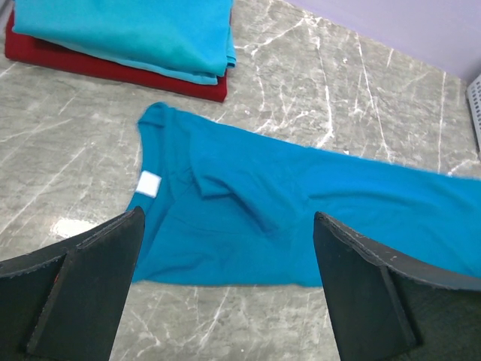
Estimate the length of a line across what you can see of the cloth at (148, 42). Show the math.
True size ≈ 21.6 cm
Endpoints: (52, 42), (232, 42)
Size in pixels = 232 - 52 = 180 px
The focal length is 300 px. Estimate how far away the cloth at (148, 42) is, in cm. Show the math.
Distance from the camera = focal length * true size / size in pixels = 300 * 21.6 / 180 = 36.0 cm
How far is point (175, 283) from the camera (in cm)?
32.6
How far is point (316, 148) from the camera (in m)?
0.453
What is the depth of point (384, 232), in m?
0.446
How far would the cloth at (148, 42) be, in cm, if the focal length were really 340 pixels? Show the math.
Distance from the camera = focal length * true size / size in pixels = 340 * 21.6 / 180 = 40.8 cm
